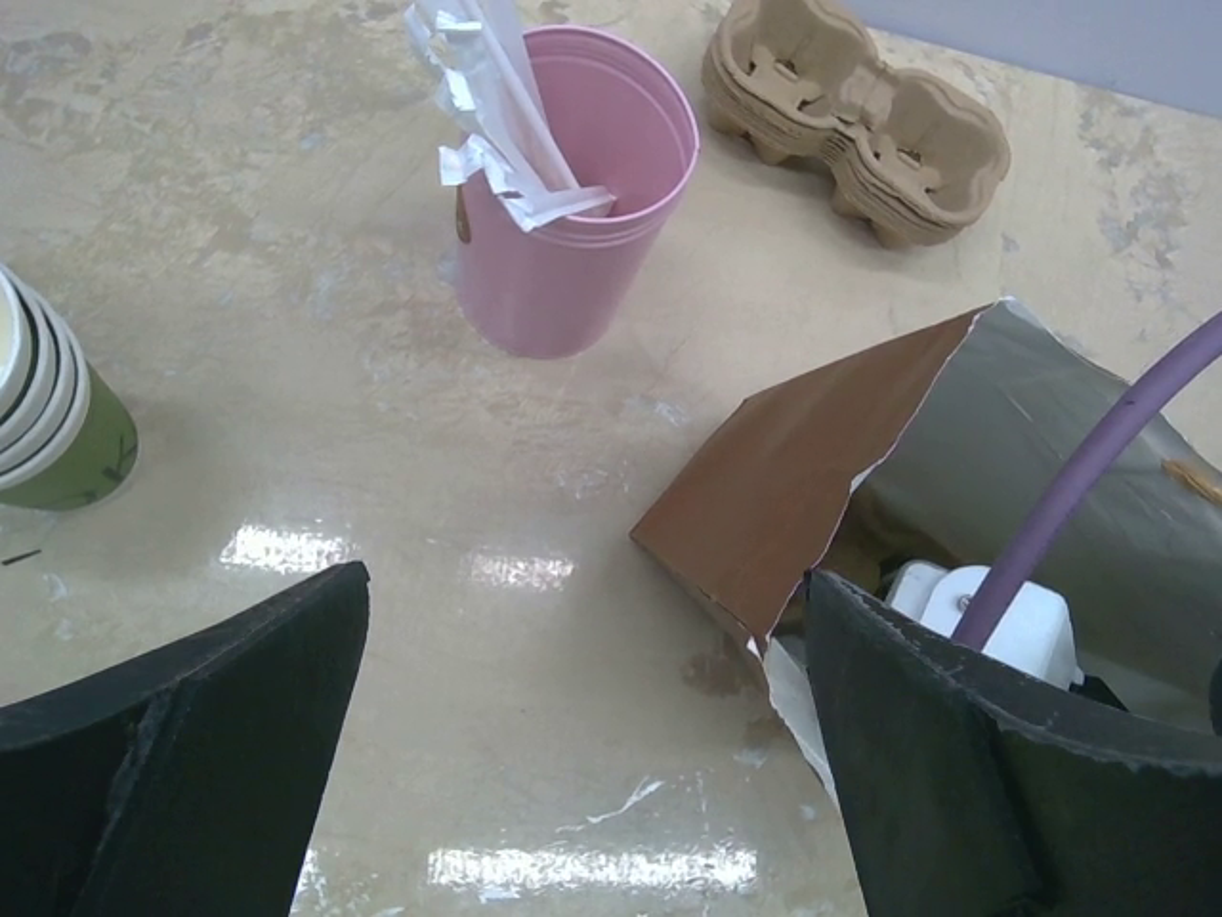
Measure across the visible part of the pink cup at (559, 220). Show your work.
Actual size ≈ 17.7 cm
Edges: (506, 348), (632, 47)
Size in the image = √((632 - 506)² + (348 - 47)²) = 326 px
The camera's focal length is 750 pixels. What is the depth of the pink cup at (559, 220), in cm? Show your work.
Distance from the camera = focal length · actual size / size in the image = 750 · 17.7 / 326 = 40.7 cm
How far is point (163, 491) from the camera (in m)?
0.394
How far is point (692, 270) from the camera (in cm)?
50.7
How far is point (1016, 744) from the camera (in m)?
0.070
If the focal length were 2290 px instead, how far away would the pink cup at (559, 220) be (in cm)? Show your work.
Distance from the camera = focal length · actual size / size in the image = 2290 · 17.7 / 326 = 124.3 cm
